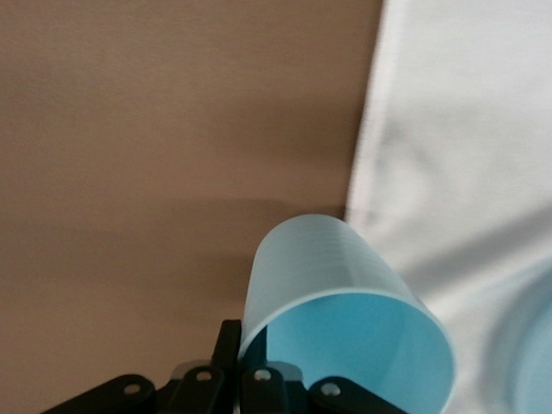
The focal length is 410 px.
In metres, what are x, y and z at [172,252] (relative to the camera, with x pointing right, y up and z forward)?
(-0.060, -0.026, 0.239)

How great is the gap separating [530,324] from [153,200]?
235 mm

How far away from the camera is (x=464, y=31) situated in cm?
20.7

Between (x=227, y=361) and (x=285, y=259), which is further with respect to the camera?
(x=285, y=259)

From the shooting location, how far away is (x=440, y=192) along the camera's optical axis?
229 mm

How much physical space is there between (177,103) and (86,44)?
5.5 cm

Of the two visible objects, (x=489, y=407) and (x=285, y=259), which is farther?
(x=489, y=407)

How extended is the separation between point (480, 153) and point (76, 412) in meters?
0.217

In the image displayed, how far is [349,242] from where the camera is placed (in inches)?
8.14

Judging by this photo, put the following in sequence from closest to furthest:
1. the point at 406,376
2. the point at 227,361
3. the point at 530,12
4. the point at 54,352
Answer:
1. the point at 227,361
2. the point at 406,376
3. the point at 530,12
4. the point at 54,352

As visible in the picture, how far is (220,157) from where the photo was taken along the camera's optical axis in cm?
22.4

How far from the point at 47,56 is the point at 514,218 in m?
0.268

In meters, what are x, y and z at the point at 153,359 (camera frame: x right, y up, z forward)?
(-0.078, -0.096, 0.258)

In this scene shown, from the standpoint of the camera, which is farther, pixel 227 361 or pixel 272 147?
pixel 272 147

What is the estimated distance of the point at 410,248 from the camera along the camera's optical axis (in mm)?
237

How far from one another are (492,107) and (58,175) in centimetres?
23.8

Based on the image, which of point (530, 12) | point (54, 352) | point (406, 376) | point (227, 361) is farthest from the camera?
point (54, 352)

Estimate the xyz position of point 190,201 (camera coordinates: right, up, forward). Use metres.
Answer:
(-0.048, 0.003, 0.231)

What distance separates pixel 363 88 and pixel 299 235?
3.27 inches

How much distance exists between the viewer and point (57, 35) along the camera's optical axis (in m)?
0.207

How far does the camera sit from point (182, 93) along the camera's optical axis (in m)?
0.215

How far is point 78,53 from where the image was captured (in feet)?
0.688

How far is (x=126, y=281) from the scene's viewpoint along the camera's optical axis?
24.4 cm
